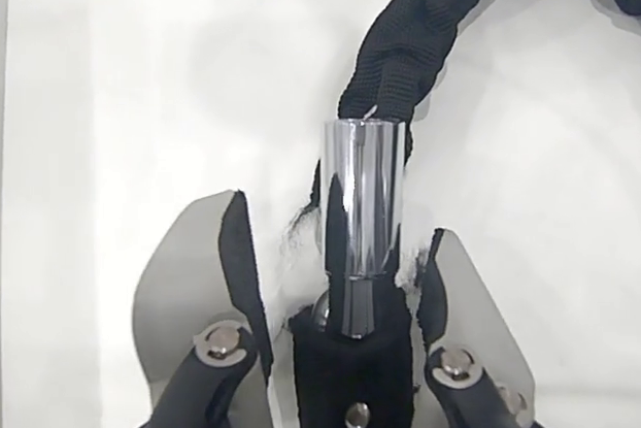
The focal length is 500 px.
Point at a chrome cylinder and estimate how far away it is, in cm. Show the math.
Pixel: (360, 151)
Edge pixels: (352, 336), (365, 120)
Span in pixels = √((365 − 352)² + (336 − 120)²) = 216 px
True span ≈ 4.8 cm
Depth = focal length × true span / span in pixels = 500 × 4.8 / 216 = 11.1 cm
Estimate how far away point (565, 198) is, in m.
0.143
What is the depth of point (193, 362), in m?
0.081
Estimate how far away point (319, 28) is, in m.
0.166
